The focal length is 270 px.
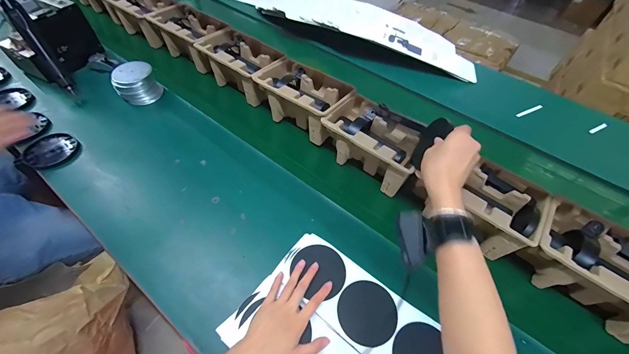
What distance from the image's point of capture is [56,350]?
63.1 cm

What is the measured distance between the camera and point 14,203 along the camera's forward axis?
0.720 metres

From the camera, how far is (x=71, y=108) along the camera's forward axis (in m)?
0.689

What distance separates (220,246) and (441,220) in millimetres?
385

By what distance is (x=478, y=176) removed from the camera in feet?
1.772

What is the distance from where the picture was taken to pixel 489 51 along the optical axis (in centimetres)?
210.9

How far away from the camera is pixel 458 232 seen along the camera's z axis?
1.047ft

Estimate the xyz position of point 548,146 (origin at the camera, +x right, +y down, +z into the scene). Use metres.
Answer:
(0.686, -0.090, 0.794)

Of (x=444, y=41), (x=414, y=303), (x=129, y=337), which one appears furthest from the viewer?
(x=444, y=41)

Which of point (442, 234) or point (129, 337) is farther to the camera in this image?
point (129, 337)

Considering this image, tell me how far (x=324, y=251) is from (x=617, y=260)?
512 mm

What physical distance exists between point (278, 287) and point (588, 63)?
90.95 inches

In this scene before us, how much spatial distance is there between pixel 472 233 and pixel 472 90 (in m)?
0.781

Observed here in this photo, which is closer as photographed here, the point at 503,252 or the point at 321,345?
the point at 321,345

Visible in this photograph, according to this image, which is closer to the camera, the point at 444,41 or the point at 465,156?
the point at 465,156

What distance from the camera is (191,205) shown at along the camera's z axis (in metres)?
0.558

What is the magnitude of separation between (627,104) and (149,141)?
1.944 meters

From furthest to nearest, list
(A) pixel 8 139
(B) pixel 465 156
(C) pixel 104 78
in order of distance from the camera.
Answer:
(C) pixel 104 78 > (A) pixel 8 139 > (B) pixel 465 156

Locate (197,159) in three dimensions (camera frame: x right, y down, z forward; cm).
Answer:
(-27.1, -4.1, 62.7)

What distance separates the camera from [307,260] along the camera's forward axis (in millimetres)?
471

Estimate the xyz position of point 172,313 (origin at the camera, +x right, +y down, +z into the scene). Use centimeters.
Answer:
(-22.8, 21.8, 43.4)

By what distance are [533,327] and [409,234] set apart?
0.456 m

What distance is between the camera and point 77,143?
0.619m
